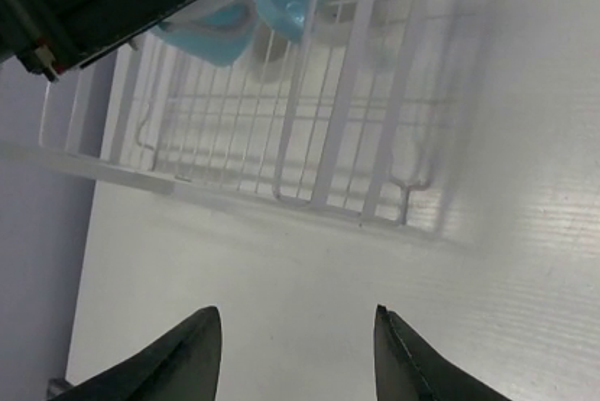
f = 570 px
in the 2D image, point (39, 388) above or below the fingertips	below
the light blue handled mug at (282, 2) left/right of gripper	left
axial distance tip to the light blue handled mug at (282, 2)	34.8 centimeters
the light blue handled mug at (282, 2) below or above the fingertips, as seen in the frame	above
